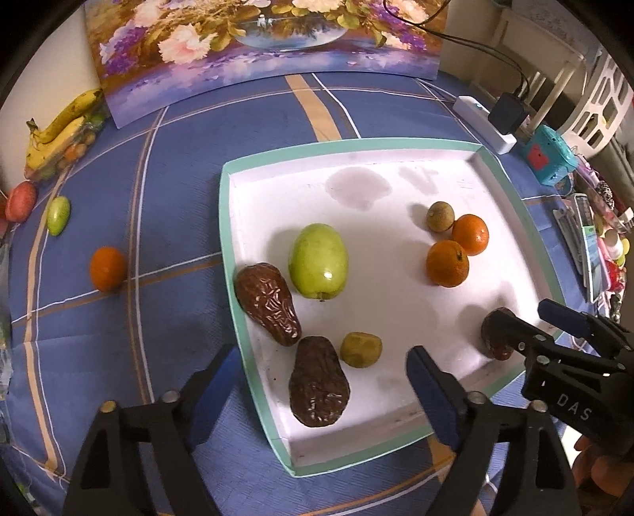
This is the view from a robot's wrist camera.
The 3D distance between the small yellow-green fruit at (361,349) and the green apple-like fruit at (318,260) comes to 5.8 centimetres.
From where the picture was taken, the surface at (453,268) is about 15.4 centimetres away.
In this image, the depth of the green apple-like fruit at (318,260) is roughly 13.8 centimetres.
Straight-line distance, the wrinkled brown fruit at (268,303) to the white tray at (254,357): 3.6 centimetres.
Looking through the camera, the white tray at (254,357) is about 13.8 centimetres away.
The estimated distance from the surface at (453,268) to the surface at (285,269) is 12.0 centimetres.
